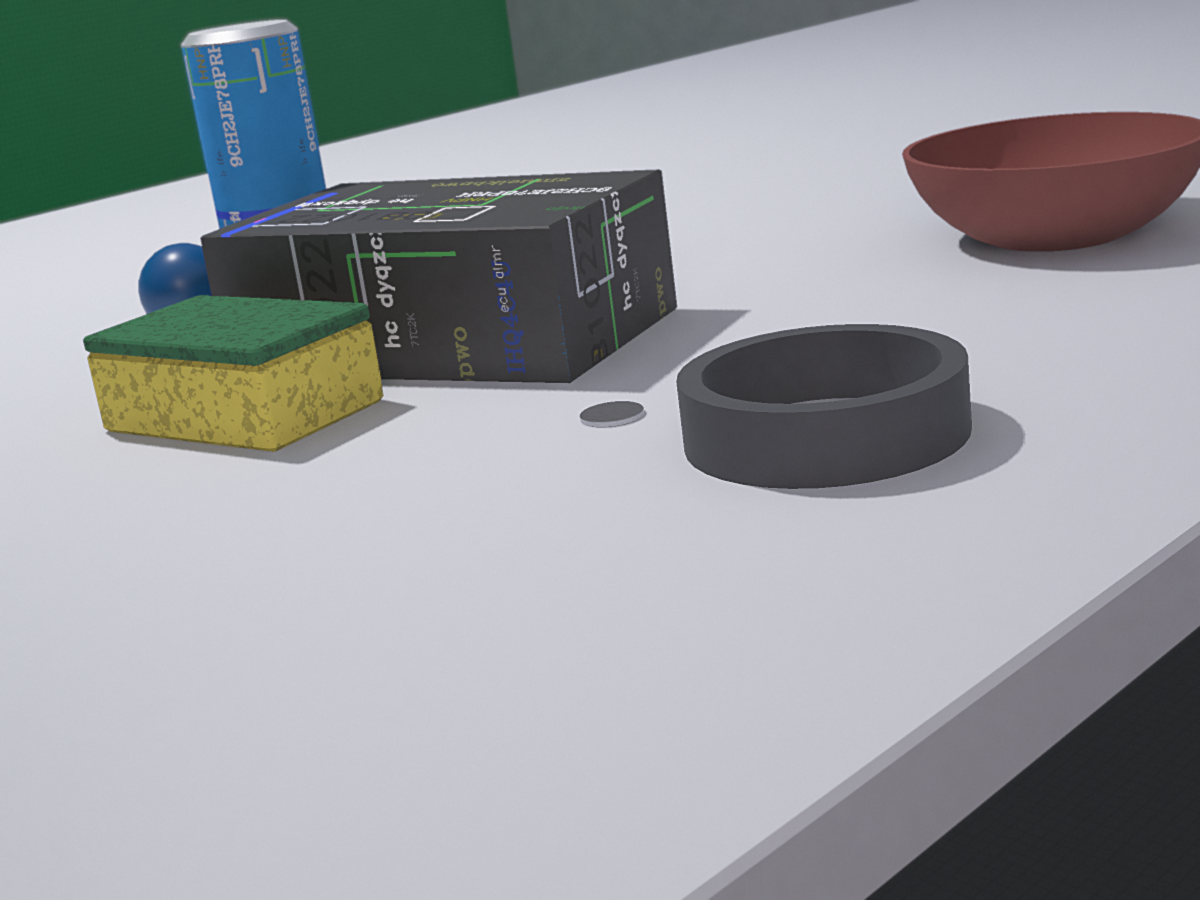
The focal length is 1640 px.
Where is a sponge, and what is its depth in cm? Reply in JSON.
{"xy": [235, 370], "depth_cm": 57.8}
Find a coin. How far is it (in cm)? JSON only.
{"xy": [611, 414], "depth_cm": 56.9}
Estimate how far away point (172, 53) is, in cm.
367.1
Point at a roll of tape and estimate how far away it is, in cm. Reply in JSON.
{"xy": [825, 429], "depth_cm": 47.8}
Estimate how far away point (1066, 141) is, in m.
0.782
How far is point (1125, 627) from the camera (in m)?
0.404
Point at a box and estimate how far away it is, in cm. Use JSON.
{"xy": [469, 268], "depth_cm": 61.9}
